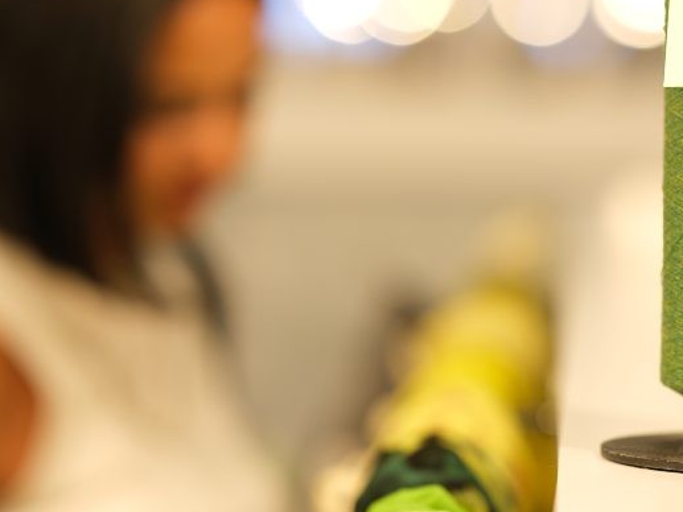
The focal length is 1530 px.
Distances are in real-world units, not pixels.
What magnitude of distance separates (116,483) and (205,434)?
0.29 meters

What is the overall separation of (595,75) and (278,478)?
2.06 m

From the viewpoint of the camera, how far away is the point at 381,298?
3.91 meters

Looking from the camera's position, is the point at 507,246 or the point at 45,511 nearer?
the point at 45,511

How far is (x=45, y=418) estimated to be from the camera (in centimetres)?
193

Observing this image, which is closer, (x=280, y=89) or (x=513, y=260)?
(x=513, y=260)

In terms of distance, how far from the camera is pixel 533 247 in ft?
9.13

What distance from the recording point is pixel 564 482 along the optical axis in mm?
614

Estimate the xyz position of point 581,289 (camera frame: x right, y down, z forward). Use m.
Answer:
(0.22, 0.03, 1.41)

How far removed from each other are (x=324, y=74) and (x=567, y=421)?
342cm

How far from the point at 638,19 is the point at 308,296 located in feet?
3.80

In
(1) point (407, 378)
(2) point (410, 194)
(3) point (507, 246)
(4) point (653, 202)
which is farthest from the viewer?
(2) point (410, 194)

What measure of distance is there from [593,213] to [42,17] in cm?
102

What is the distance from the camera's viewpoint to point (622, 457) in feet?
2.16

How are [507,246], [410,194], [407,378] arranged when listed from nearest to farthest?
[407,378] → [507,246] → [410,194]

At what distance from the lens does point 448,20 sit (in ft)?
13.5

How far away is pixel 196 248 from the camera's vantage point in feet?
8.56

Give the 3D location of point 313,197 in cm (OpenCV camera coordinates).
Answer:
(-7, -15, 401)

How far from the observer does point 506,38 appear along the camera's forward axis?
13.5 ft

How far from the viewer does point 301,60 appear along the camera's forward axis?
414cm

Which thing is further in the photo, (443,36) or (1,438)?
(443,36)

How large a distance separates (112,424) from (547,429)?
0.87m

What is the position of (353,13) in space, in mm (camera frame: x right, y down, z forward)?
(32, -662, 4148)
